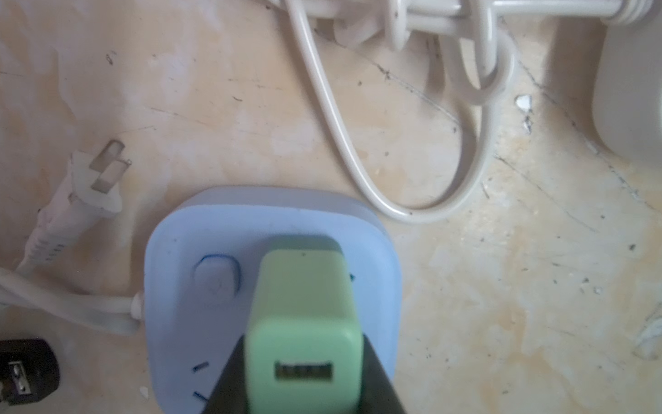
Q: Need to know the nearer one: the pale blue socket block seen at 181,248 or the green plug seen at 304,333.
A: The green plug.
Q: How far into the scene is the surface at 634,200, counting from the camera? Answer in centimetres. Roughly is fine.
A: 14 centimetres.
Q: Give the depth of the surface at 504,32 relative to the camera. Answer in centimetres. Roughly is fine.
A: 10 centimetres.
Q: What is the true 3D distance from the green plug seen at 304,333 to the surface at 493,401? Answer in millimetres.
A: 149 millimetres.
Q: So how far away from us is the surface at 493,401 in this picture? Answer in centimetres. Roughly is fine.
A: 17 centimetres.
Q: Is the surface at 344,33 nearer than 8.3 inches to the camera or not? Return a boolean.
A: True
